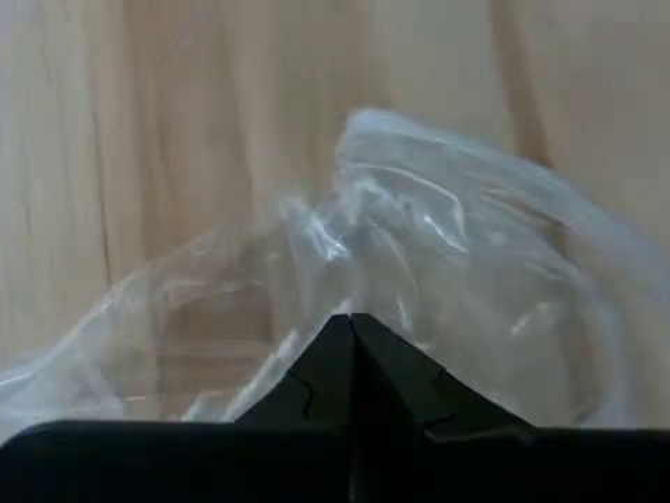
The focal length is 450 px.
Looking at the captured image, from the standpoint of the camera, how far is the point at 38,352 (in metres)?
0.106

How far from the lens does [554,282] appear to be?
0.132 m

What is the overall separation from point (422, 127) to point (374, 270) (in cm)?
4.4

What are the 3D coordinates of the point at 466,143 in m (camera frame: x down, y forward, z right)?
(-0.031, 0.134, 0.038)

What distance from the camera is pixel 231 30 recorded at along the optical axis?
0.414ft

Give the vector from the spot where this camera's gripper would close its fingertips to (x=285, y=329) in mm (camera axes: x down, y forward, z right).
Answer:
(0, 9, -16)

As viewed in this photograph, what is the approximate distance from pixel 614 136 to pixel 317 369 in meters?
0.126

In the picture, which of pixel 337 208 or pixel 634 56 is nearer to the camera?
pixel 337 208

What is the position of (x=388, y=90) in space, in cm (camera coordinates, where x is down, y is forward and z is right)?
(-4.7, 13.3, 1.5)

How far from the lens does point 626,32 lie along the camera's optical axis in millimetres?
149

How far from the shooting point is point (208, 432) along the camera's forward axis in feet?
0.111

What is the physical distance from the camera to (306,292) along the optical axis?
12.1 centimetres

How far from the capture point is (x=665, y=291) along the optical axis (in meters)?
0.137

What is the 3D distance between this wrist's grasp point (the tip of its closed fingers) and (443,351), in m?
0.029

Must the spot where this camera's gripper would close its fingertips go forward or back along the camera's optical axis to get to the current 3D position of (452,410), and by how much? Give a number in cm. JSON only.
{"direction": "back", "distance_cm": 4.8}

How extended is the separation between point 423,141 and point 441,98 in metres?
0.016

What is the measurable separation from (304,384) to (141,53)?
4.10 inches

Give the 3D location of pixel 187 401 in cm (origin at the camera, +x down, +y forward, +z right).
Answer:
(3.8, 11.2, -3.7)

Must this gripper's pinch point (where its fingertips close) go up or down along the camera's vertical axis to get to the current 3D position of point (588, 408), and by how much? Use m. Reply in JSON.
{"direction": "down", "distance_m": 0.024}

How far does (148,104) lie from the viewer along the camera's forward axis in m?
0.121

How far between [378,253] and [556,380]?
6.1 cm

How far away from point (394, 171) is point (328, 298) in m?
0.040

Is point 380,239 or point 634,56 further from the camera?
point 634,56

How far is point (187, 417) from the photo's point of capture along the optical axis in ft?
0.357

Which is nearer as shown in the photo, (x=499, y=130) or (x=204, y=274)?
(x=204, y=274)
